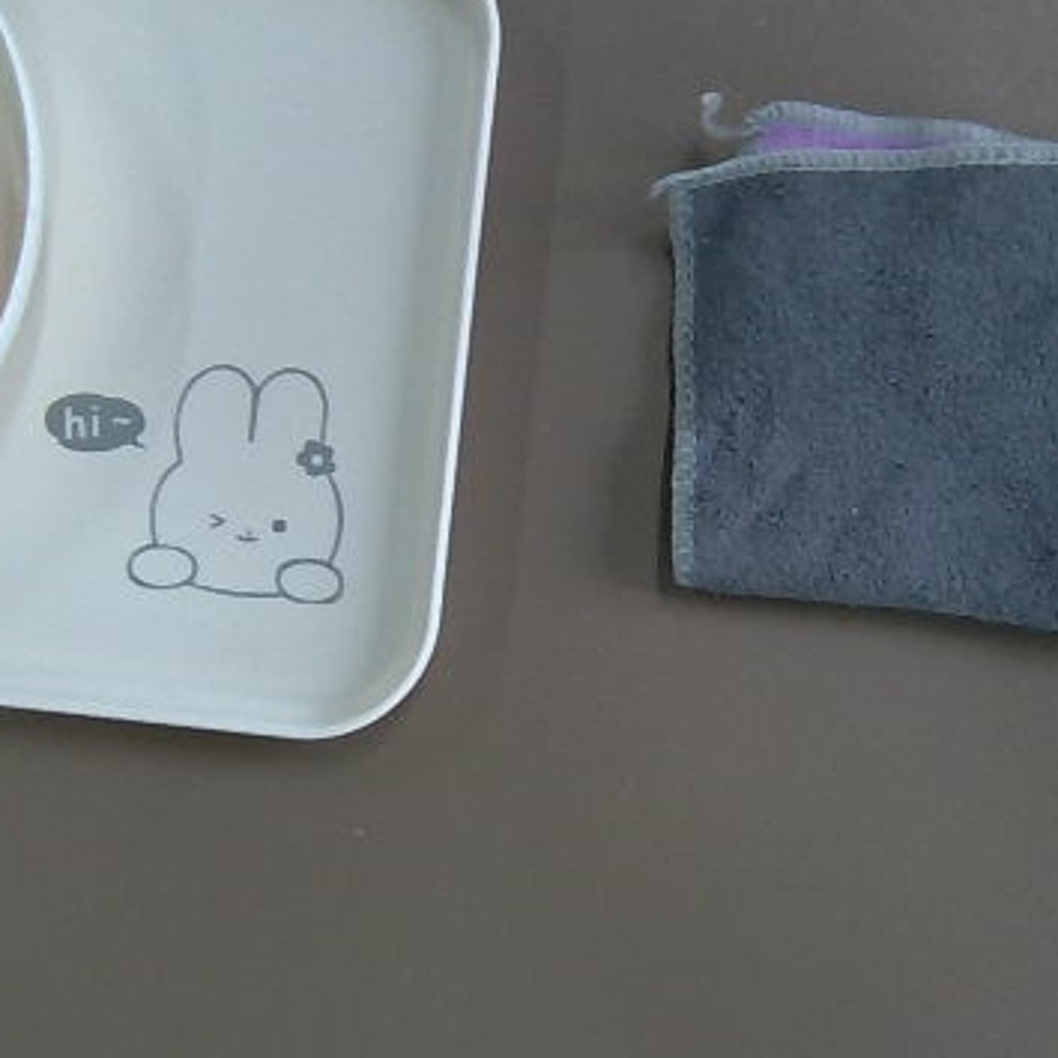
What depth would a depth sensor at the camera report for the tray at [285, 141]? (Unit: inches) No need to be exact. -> 15
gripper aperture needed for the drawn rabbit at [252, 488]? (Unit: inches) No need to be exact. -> 2
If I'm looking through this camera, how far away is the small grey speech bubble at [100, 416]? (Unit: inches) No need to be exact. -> 15
